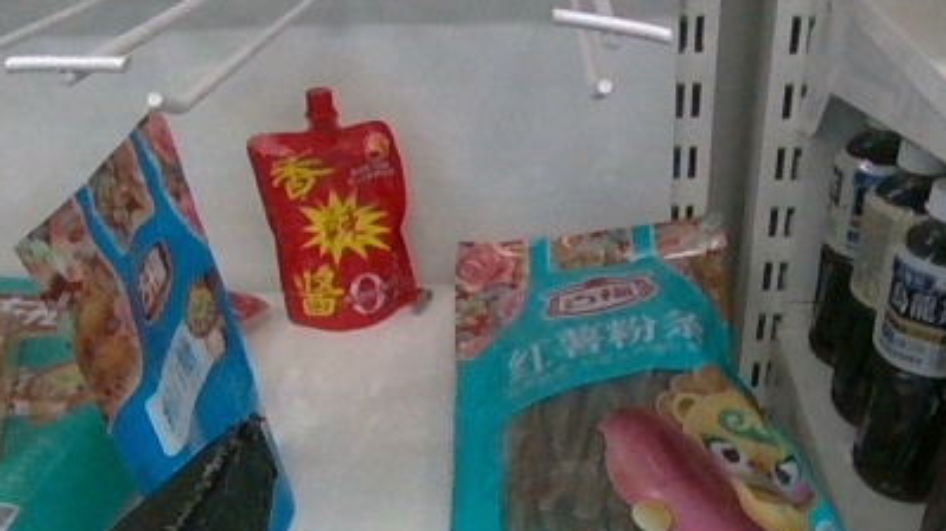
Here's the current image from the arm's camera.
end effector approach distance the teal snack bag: 28 cm.
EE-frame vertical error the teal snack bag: Down: 27 cm.
